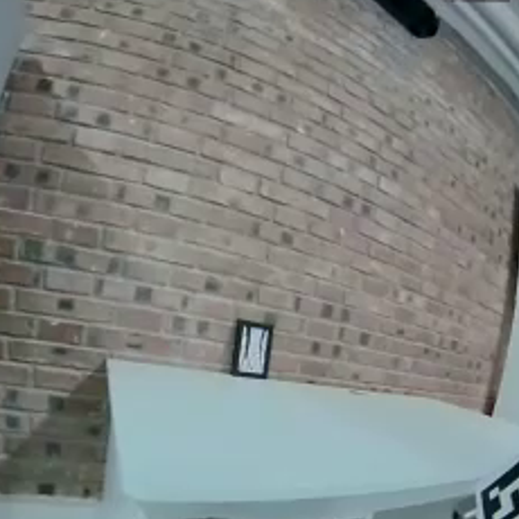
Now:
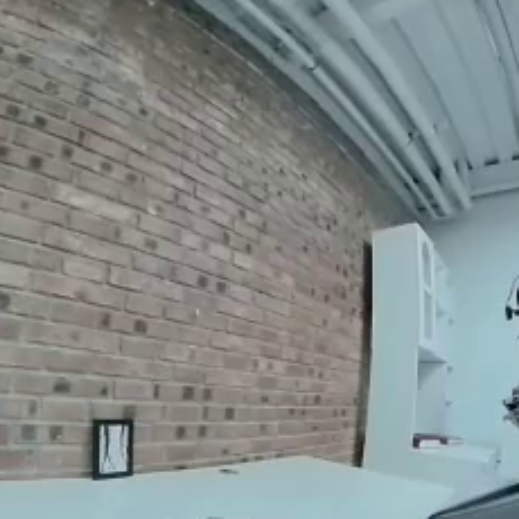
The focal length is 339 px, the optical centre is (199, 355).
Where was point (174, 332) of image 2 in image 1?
[318, 248]
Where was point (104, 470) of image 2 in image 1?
[242, 369]
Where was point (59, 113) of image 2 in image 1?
[211, 39]
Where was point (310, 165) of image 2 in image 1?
[457, 98]
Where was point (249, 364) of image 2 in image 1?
[389, 292]
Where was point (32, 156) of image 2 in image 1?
[190, 77]
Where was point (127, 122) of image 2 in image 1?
[275, 48]
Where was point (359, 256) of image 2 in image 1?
[509, 200]
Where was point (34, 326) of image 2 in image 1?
[191, 227]
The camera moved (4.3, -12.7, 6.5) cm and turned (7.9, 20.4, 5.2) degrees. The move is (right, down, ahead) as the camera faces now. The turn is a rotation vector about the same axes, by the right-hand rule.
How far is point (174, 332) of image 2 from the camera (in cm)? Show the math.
In image 1: (318, 248)
Lens distortion: too large to triangulate
Depth by eye ≈ 99.3 cm
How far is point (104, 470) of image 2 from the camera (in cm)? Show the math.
In image 1: (242, 369)
Lens distortion: too large to triangulate
Depth by eye ≈ 82.0 cm
